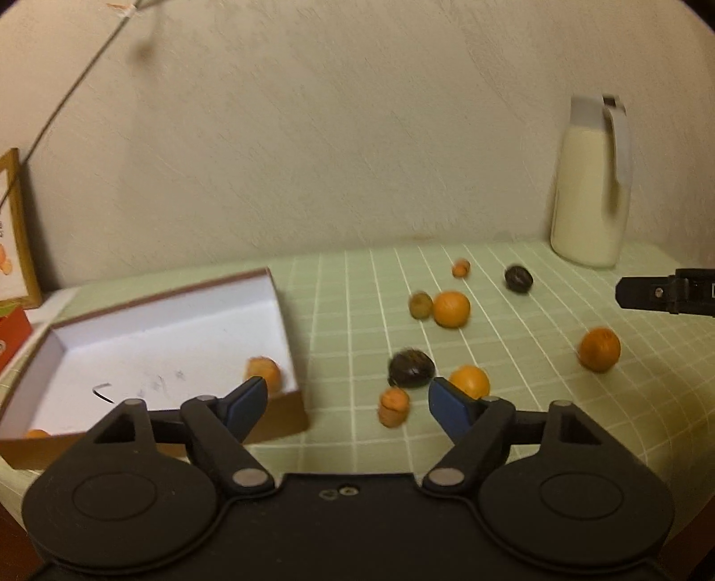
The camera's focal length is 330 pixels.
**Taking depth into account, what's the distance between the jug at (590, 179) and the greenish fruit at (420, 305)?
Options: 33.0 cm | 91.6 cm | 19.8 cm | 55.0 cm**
33.0 cm

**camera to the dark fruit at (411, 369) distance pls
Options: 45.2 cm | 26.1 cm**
26.1 cm

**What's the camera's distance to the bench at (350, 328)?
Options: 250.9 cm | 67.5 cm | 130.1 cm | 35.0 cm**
35.0 cm

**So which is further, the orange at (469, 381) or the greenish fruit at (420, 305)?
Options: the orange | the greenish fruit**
the greenish fruit

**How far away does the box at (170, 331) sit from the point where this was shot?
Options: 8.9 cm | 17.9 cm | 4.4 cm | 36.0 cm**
36.0 cm

